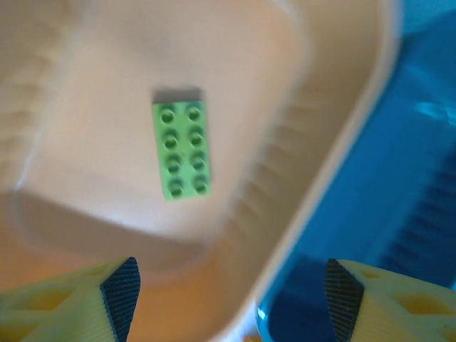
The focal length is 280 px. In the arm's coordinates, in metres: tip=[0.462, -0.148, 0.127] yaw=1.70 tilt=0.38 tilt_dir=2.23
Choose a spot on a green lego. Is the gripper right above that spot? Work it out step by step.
Green lego: at (181, 150)
Spot straight below the gripper: (183, 183)
Offset right in the image ≈ 0.000 m
Offset up in the image ≈ 0.021 m
Image right, in the arm's axes = (cos(yaw), sin(yaw)) = (cos(1.70), sin(1.70)) = (-0.129, 0.992)
Image up, in the arm's axes = (-sin(yaw), cos(yaw)) = (-0.992, -0.129)
Move = offset right × image right + offset up × image up = 0.000 × (-0.129, 0.992) + 0.021 × (-0.992, -0.129) = (-0.021, -0.003) m
Target = tip + move = (0.462, -0.148) + (-0.021, -0.003) = (0.441, -0.151) m
Distance to move = √((-0.021)² + (-0.003)²) = 0.021 m
Lined up (within 0.02 m)? 0.021 ≥ 0.02, so no
